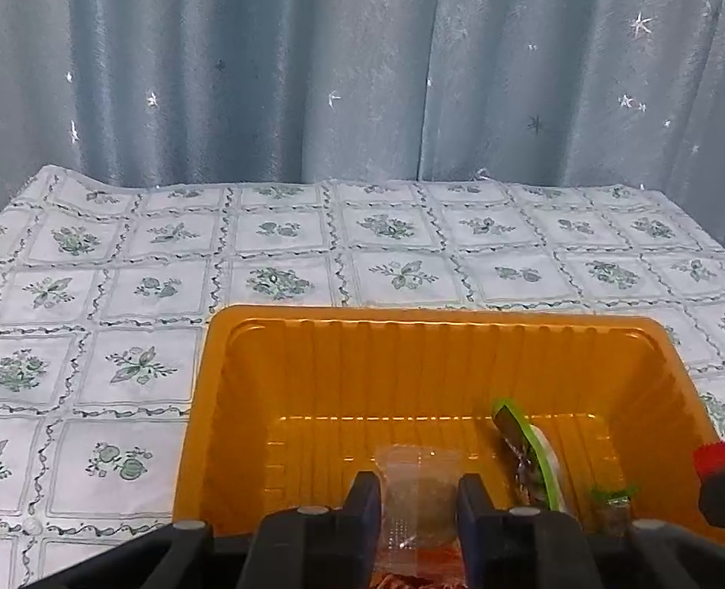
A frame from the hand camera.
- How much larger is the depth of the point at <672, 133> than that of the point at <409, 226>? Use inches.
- 4.1 inches.
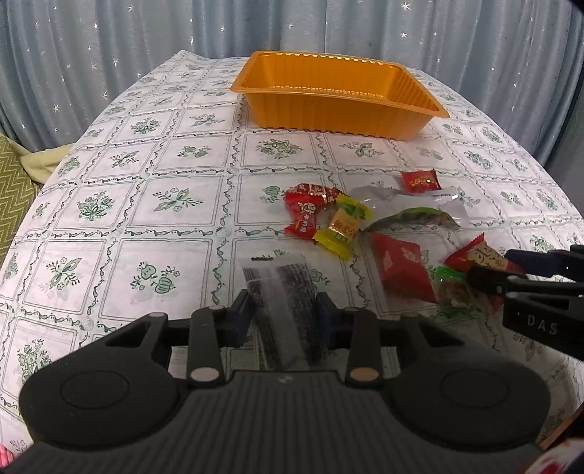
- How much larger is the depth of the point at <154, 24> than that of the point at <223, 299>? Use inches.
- 15.3 inches.
